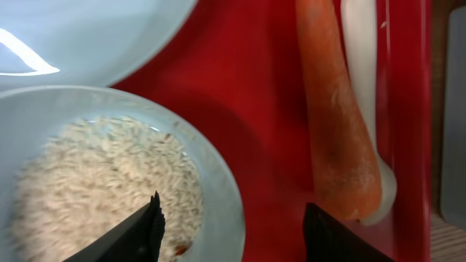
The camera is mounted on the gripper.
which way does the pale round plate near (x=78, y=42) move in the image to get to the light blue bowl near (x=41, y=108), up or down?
Down
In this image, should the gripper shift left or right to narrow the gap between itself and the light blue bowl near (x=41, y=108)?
Left
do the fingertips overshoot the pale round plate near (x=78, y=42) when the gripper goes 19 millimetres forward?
No
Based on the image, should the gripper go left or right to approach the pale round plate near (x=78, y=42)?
Left
